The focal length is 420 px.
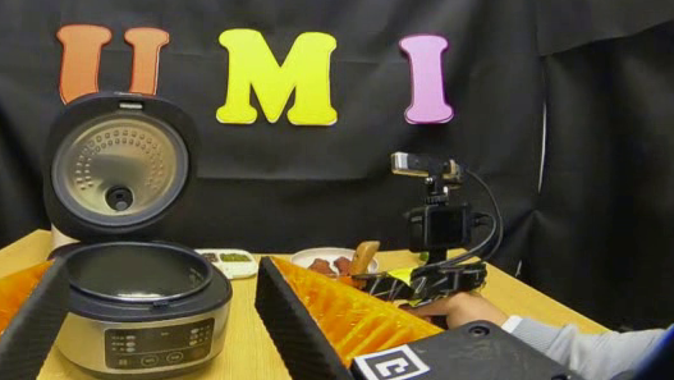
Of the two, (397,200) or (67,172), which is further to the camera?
(397,200)

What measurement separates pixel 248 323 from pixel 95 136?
1.444 ft

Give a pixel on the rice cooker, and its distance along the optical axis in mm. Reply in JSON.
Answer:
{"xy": [142, 307], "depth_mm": 400}

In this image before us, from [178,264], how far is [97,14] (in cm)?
88.3

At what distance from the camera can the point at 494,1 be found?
122.9 centimetres

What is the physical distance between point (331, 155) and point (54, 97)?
83.4cm

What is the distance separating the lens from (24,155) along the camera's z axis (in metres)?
0.888

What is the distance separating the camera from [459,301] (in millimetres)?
440

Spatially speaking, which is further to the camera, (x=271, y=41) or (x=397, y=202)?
(x=397, y=202)

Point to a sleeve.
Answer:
(581, 346)

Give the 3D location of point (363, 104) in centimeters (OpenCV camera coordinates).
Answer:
(8.7, -28.5, 121.9)

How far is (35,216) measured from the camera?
95.2cm

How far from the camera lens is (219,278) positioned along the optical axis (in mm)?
515

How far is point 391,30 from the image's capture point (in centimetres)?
119.1

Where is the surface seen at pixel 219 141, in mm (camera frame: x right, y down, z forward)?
(-334, -155, 1117)

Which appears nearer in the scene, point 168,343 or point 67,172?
point 168,343

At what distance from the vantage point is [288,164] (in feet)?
3.907

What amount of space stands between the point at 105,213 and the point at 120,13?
0.775 metres

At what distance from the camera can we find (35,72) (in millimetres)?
848
